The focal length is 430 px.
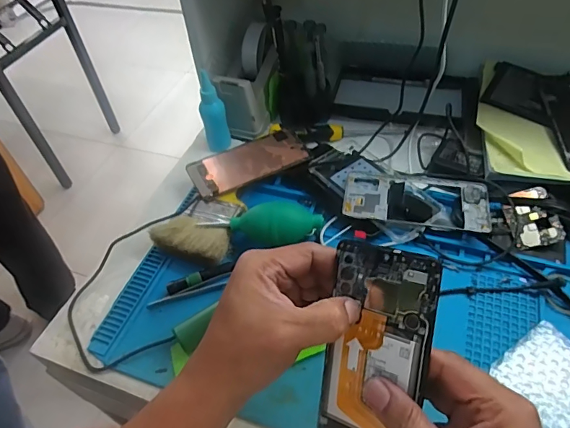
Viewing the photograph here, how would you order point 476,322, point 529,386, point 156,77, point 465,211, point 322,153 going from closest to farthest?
point 529,386, point 476,322, point 465,211, point 322,153, point 156,77

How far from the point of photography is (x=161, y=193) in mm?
582

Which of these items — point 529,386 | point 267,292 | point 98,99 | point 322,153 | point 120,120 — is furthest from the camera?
point 120,120

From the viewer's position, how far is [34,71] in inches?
61.56

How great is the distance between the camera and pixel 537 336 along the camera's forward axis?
40.6 centimetres

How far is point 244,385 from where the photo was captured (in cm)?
28.2

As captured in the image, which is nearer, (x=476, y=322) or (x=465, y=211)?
(x=476, y=322)

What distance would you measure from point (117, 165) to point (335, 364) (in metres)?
1.549

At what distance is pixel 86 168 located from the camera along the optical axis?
1846mm

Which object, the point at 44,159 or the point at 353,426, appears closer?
the point at 353,426

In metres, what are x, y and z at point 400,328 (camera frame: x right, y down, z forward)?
(0.076, 0.075, 0.281)

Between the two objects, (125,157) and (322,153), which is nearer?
(322,153)

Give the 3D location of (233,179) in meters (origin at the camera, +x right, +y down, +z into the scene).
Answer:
(-0.066, -0.044, 0.551)

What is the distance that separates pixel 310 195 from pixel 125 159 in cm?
131.9

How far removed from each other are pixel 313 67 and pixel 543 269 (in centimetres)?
37.5

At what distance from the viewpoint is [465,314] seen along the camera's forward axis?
0.436 m

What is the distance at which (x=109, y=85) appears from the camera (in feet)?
6.390

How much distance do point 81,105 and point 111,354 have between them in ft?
5.107

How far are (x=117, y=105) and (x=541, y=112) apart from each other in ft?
5.942

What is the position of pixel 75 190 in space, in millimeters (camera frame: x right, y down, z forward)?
(-826, -94, 1698)

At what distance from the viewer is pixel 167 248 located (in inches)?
19.65

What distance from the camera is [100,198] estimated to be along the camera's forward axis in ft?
5.396

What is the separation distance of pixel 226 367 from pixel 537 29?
0.739 metres
